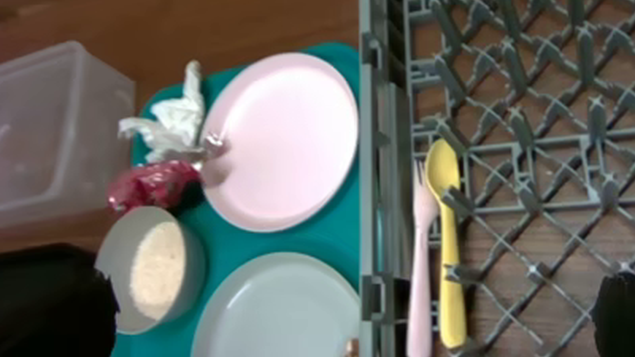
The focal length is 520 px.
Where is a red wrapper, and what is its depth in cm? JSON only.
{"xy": [148, 184], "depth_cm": 50.4}
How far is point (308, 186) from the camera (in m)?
0.503
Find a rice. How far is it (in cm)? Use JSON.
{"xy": [159, 261], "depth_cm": 53.6}
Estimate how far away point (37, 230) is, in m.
0.650
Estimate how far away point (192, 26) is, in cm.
66.5
